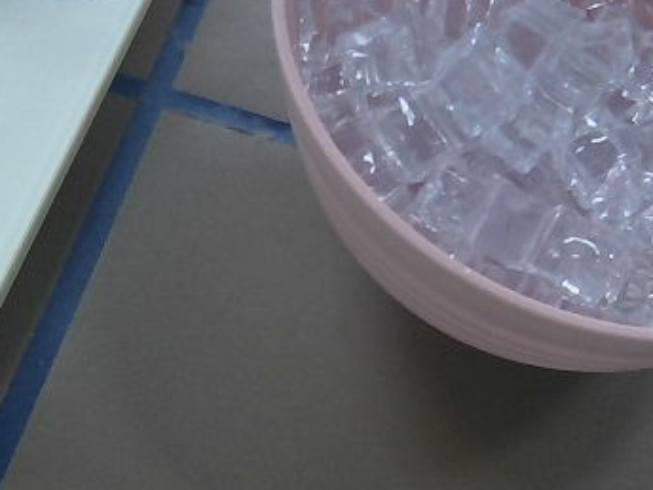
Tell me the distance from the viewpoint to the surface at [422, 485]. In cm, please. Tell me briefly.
Looks like 28.6 cm.
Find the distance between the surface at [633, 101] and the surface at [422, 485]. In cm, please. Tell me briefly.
Around 14.9 cm, point to point.
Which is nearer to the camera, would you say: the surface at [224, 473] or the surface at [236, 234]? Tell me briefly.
the surface at [224, 473]
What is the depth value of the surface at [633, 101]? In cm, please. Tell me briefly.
Its depth is about 30.3 cm.
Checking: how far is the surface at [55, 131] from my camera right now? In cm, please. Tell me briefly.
I'd say 33.3 cm.
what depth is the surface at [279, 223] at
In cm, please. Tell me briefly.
32.8 cm from the camera.
